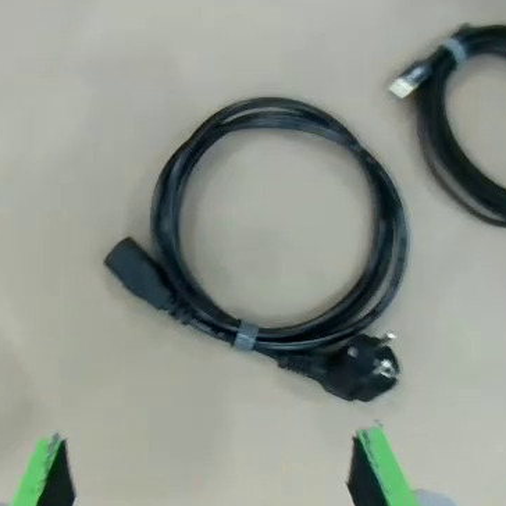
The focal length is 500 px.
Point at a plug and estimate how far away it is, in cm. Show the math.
Position in the image: (357, 371)
Edge pixels: (336, 350), (349, 399)
Size in pixels = √((349 − 336)² + (399 − 350)²) = 51 px
True size ≈ 2.9 cm
Depth = focal length × true size / size in pixels = 500 × 2.9 / 51 = 28.4 cm
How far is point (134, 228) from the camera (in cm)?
30.1
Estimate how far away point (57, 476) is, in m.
0.121
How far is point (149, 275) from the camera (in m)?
0.284
